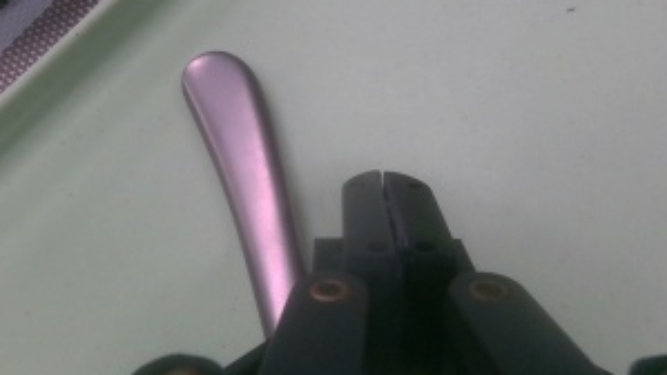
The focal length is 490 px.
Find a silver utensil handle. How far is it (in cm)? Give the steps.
Pixel: (242, 159)
Opposite edges: (228, 198), (285, 178)
Size in pixels = sqrt((285 - 228)^2 + (198 - 178)^2) = 60 px
Actual size: about 1.5 cm
Depth = focal length * actual size / size in pixels = 490 * 1.5 / 60 = 12.2 cm
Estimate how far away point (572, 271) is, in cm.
11.4
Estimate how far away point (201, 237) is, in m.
0.116
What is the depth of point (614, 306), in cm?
11.1
